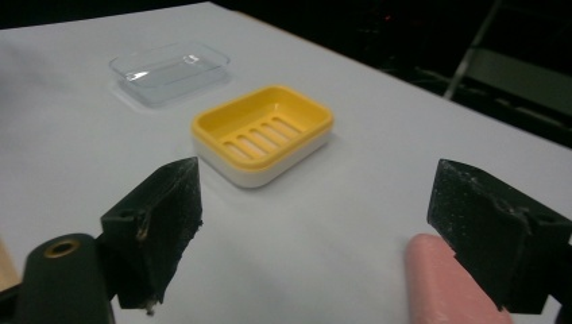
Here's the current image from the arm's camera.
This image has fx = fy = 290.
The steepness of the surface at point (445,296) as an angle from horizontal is 8 degrees.
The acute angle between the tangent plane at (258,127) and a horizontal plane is 7 degrees.
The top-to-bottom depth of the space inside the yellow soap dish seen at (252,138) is 26 mm.
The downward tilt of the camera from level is 42 degrees.
